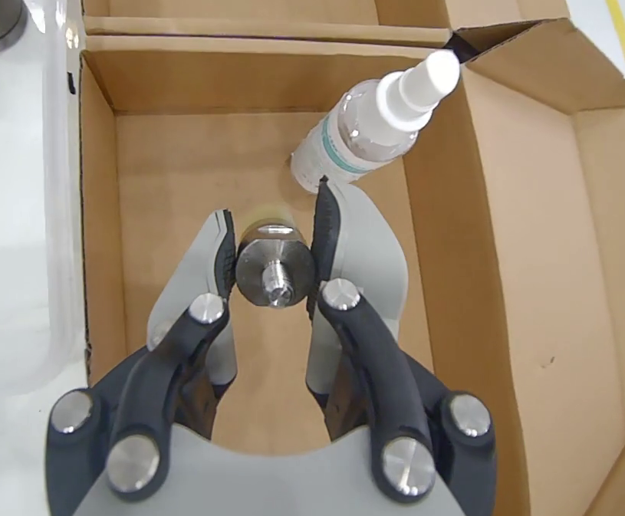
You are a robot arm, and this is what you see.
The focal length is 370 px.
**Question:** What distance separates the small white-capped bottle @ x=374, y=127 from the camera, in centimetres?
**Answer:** 15.4 cm

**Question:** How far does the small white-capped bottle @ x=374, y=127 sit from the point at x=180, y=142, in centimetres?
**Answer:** 13.9 cm

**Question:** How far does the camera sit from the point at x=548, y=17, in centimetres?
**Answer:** 36.5 cm

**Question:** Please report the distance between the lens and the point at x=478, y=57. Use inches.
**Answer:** 8.4 in

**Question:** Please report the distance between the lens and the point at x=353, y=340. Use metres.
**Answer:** 0.083 m

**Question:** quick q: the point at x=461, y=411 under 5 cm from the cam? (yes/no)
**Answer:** no

